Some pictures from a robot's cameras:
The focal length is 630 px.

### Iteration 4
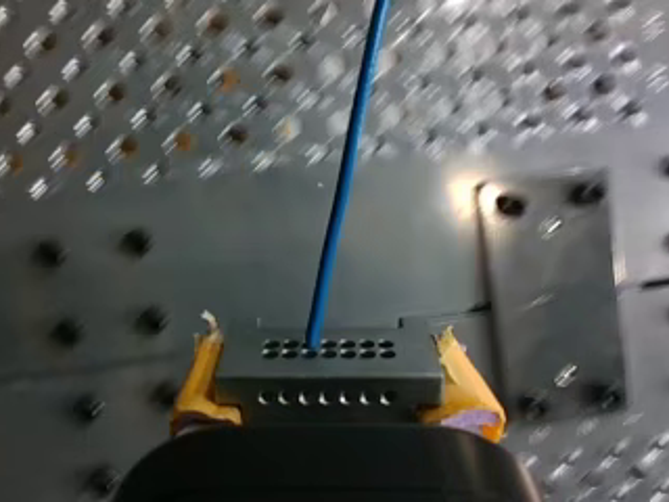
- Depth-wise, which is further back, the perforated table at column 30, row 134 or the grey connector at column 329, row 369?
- The perforated table.
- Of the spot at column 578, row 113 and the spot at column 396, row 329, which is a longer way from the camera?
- The spot at column 578, row 113.
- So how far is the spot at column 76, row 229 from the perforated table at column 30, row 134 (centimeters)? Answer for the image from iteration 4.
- 3.6cm.

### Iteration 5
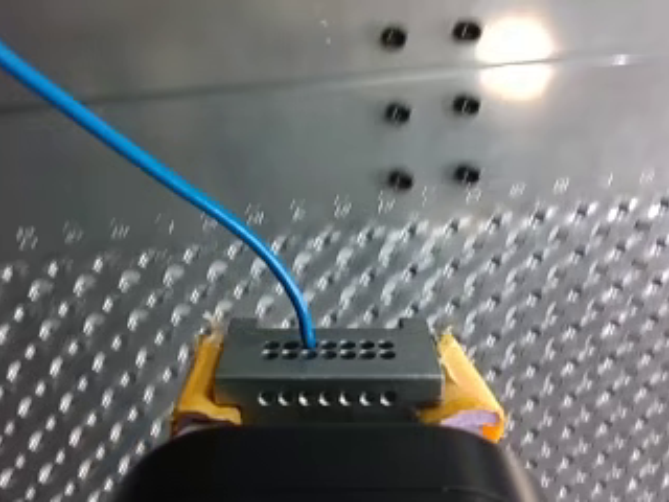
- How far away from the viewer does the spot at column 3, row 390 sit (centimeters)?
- 29.6cm.
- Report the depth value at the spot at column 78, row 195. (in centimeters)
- 27.0cm.
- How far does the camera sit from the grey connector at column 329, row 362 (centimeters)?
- 12.1cm.

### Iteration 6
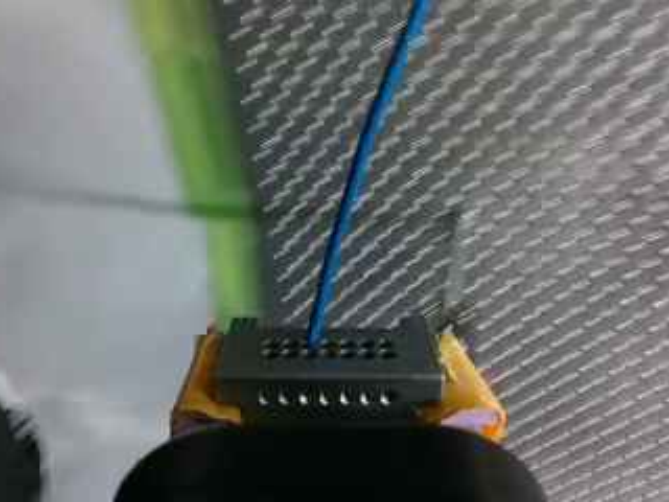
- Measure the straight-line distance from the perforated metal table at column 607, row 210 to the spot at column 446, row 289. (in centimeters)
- 11.8cm.
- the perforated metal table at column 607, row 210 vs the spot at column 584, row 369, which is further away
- The spot at column 584, row 369.
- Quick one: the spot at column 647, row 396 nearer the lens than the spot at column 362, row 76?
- No.
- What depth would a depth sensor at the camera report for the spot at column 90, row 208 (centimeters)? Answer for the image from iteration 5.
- 27.2cm.
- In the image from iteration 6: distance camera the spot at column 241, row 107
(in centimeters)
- 42.2cm.
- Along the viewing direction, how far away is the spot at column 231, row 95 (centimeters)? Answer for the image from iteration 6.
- 42.0cm.
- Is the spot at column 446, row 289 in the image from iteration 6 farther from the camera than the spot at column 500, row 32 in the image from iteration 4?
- Yes.
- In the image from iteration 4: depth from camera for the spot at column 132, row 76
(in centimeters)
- 22.3cm.
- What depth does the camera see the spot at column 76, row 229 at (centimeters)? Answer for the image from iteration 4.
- 22.6cm.
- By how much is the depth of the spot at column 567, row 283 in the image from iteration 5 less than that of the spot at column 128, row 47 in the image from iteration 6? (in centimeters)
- 11.4cm.
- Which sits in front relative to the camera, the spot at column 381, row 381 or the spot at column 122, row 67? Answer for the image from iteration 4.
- The spot at column 381, row 381.
